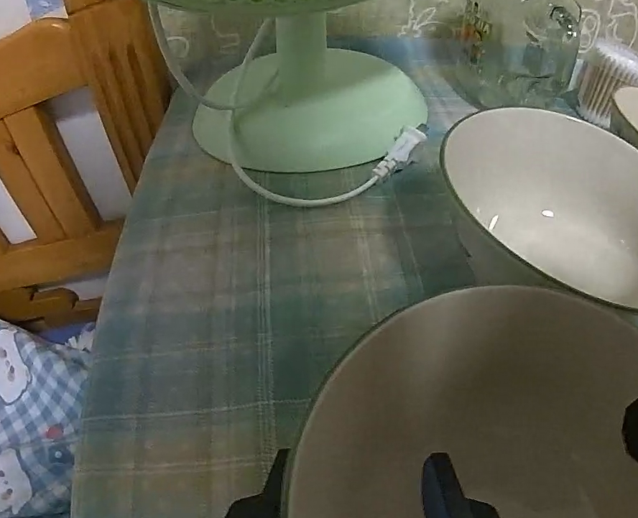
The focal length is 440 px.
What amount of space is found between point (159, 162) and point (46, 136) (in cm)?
22.9

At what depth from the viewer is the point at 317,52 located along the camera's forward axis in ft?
0.94

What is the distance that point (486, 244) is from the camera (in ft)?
0.46

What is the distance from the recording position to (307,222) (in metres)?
0.25

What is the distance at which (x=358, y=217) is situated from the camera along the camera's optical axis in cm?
24.7

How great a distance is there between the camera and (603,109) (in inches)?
12.46

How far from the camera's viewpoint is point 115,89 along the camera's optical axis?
0.38 metres

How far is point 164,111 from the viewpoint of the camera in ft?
1.33

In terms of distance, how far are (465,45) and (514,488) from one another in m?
0.32

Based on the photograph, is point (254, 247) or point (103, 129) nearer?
point (254, 247)

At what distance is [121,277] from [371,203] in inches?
5.79

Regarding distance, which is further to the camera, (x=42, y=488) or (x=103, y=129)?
(x=103, y=129)

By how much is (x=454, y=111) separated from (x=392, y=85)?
2.10 inches

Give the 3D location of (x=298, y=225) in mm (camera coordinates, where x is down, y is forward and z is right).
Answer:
(-18, 245, -11)

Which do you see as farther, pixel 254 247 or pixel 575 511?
pixel 254 247

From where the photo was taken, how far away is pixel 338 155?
0.902ft

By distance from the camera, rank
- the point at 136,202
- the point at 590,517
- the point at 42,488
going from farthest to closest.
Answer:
1. the point at 42,488
2. the point at 136,202
3. the point at 590,517

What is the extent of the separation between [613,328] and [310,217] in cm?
17.0

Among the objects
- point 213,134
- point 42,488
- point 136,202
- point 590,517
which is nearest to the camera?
point 590,517

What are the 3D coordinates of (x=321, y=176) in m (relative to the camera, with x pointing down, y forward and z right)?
(-0.052, 0.273, 0.001)

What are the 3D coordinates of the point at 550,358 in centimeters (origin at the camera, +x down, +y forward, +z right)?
(3.0, 12.5, 7.4)

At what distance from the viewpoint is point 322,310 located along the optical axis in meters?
0.21
